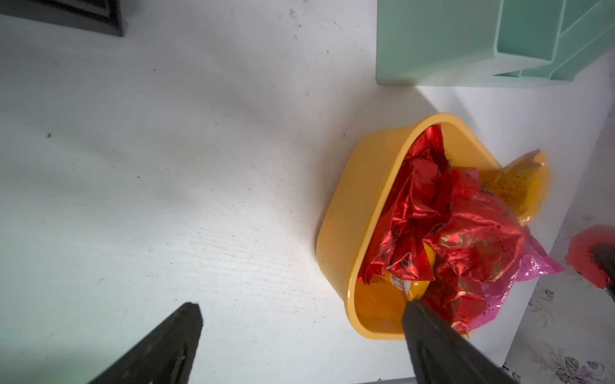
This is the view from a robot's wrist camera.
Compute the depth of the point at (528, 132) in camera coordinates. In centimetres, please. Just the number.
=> 35.1
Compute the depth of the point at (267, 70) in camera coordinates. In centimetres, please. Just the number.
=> 14.9
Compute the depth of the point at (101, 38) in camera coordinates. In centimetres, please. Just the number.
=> 11.0
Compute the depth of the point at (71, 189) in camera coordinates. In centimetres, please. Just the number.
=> 11.6
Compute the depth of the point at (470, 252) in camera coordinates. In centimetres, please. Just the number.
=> 15.5
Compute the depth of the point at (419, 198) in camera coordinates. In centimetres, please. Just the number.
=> 14.4
